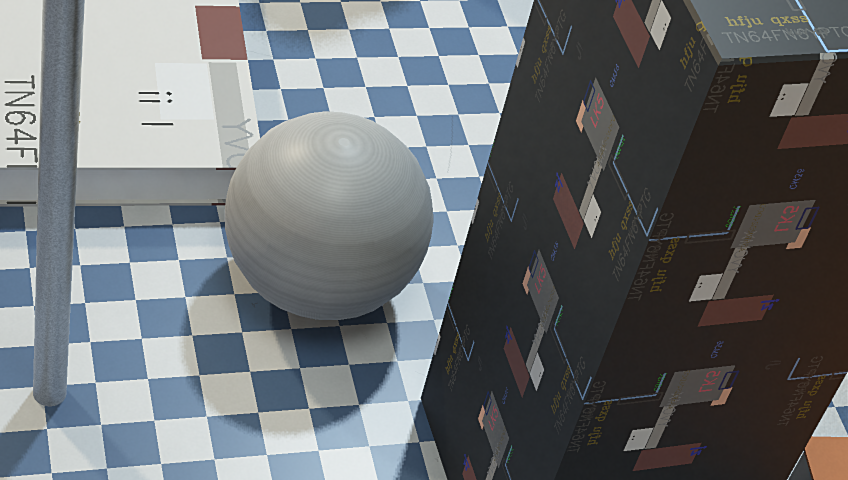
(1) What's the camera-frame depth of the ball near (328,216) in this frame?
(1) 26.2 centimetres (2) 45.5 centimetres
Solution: (2)
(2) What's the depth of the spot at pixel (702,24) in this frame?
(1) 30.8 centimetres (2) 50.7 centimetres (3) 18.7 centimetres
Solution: (1)
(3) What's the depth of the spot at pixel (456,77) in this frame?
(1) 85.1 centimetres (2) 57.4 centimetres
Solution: (2)
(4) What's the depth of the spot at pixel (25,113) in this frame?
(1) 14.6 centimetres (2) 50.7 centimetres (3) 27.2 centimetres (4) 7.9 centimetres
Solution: (2)
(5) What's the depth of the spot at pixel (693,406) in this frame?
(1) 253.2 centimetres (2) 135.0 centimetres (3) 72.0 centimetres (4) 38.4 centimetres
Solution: (4)
